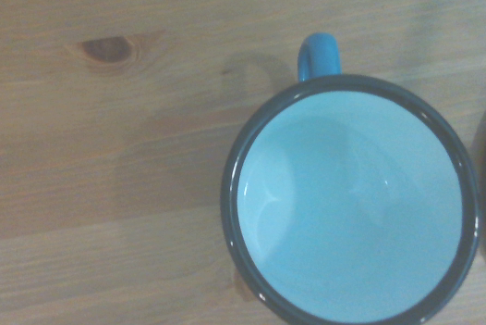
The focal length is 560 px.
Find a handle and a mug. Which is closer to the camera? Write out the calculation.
Handle: at (321, 57), depth ≈ 22.8 cm
Mug: at (351, 200), depth ≈ 27.2 cm
Compare the depths: 22.8 < 27.2
Closer to the camera: handle
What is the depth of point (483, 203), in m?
0.273
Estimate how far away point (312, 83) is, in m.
0.203
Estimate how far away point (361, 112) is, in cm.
23.7
